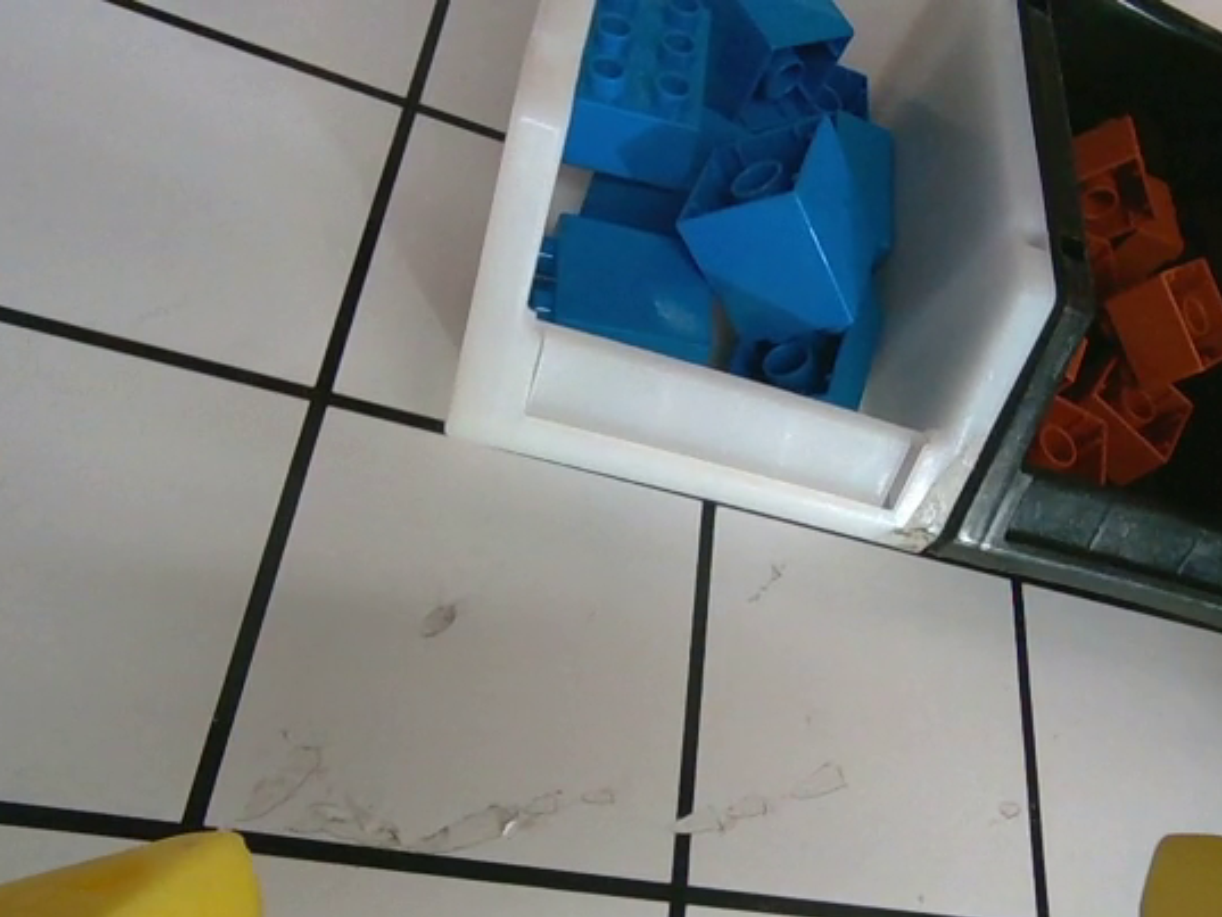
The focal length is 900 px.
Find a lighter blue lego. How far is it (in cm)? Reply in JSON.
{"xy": [615, 283], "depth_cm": 21.3}
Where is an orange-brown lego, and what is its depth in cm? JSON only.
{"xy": [1173, 319], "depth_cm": 26.3}
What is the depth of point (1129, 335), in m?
0.274
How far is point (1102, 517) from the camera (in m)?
0.229
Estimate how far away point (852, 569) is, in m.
0.249
